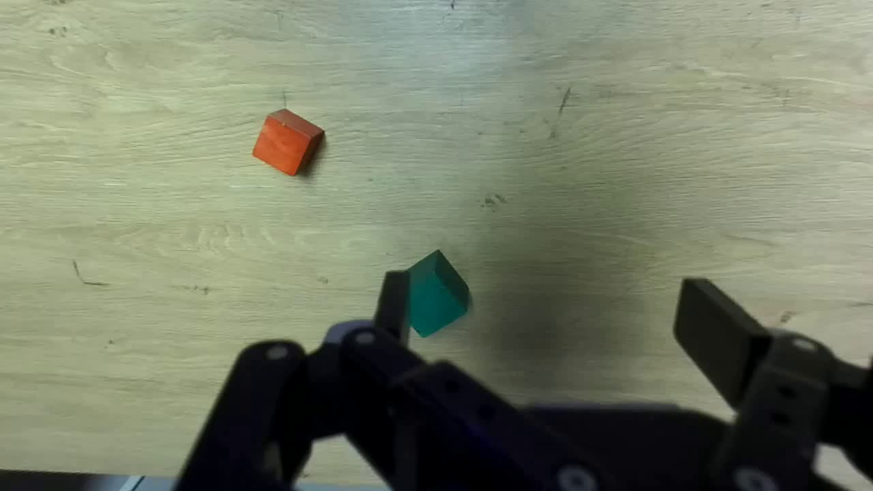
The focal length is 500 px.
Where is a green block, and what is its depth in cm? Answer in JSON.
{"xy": [438, 287], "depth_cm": 43.0}
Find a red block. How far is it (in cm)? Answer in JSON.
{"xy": [289, 138], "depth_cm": 40.8}
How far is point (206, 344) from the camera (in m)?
0.531
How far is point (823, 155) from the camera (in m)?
0.424
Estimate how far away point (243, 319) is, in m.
0.517
